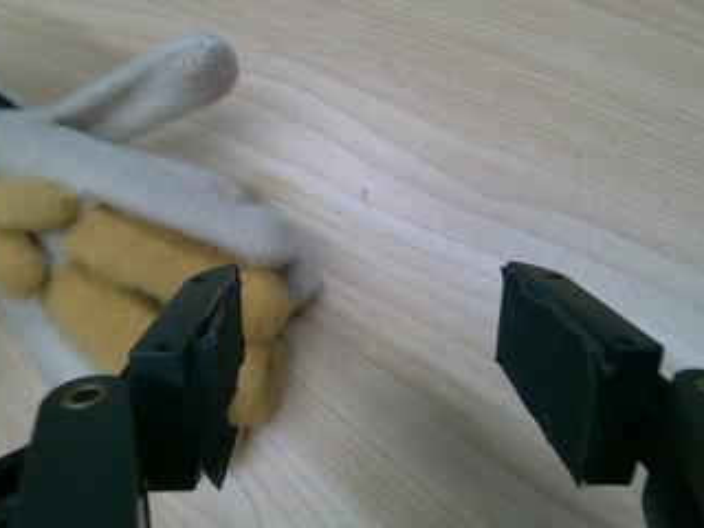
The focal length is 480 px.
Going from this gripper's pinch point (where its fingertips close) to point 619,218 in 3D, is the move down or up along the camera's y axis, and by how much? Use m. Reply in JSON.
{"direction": "up", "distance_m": 0.020}

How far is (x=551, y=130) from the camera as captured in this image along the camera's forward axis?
16.6cm

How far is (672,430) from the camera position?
0.064 meters

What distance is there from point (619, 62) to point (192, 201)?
0.155 meters

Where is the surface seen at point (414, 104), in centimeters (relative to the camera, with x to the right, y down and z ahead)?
(2.3, -6.0, 18.1)

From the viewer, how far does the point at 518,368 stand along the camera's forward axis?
93 millimetres

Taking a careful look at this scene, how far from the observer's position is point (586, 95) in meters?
0.169

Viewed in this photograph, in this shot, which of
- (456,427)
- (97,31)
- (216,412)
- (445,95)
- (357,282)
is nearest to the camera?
(216,412)

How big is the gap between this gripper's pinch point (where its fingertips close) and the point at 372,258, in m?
0.046

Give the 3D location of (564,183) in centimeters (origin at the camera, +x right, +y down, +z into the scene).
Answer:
(6.8, -2.6, 15.7)

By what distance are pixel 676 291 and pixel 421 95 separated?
106mm

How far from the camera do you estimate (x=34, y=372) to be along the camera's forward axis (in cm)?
16.2

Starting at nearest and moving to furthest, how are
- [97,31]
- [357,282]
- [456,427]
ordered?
[456,427] → [357,282] → [97,31]

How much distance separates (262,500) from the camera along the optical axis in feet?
0.436

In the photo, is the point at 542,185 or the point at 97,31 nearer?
the point at 542,185

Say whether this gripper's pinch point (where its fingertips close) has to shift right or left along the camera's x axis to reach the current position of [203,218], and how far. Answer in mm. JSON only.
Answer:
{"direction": "left", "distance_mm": 46}

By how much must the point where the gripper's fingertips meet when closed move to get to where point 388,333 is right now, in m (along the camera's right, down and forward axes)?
(0.007, 0.015, 0.034)

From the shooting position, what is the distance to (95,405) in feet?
0.201

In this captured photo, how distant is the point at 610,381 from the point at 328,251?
0.344 ft

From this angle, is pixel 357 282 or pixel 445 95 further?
pixel 445 95

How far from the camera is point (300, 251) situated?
0.522 feet

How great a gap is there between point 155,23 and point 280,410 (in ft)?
0.656

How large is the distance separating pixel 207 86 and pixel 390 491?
0.135 meters

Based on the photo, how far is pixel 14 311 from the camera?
15.2cm

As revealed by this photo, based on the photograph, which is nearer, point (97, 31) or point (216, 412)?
point (216, 412)

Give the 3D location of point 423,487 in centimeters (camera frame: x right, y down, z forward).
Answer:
(1.9, 5.9, 12.8)

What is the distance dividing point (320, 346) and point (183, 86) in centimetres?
9.4
